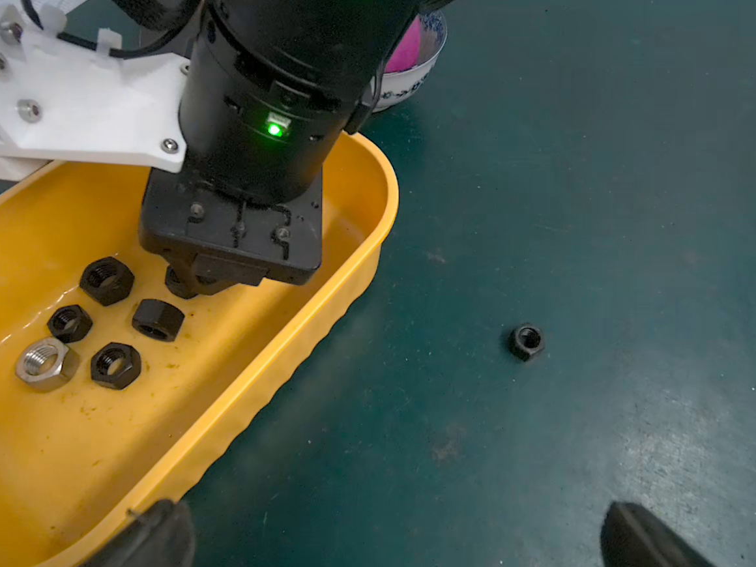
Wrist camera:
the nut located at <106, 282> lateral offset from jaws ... 0.175 metres to the left
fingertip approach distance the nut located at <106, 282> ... 0.173 metres
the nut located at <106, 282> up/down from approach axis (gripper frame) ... 0.032 metres down
